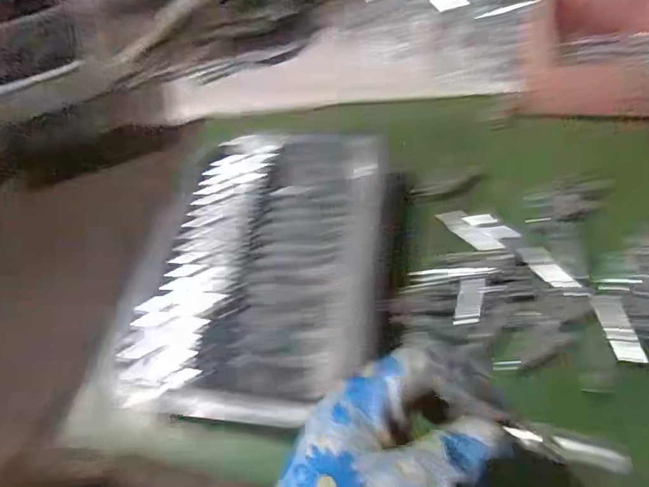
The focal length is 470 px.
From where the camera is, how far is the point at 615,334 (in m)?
0.328

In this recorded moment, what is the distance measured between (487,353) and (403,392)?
0.517 feet

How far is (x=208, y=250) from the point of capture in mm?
395

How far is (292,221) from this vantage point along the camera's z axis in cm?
40.7

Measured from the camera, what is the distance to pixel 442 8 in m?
0.553

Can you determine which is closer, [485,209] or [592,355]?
[592,355]

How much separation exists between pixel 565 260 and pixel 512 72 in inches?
8.60

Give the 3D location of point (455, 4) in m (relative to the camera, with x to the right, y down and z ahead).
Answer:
(0.152, -0.278, 0.548)

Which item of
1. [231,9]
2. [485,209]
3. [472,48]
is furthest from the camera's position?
[231,9]

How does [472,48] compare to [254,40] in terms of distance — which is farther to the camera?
[254,40]

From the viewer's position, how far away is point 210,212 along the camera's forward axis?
0.416 metres

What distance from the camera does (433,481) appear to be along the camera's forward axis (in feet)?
0.614

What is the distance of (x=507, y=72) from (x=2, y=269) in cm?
60.8

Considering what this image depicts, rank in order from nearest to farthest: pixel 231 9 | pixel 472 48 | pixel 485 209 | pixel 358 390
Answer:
1. pixel 358 390
2. pixel 485 209
3. pixel 472 48
4. pixel 231 9

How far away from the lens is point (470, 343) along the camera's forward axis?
33.9cm

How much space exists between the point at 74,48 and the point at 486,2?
0.460 metres

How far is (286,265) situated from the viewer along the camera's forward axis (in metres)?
0.383

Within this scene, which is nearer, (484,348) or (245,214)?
(484,348)

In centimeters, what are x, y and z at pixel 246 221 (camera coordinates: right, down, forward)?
(-6.7, -1.9, 40.8)

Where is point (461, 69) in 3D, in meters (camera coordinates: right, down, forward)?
(0.148, -0.187, 0.509)

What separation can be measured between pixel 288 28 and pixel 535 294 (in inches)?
17.17

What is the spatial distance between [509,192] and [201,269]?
0.269m

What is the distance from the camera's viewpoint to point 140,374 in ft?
1.084
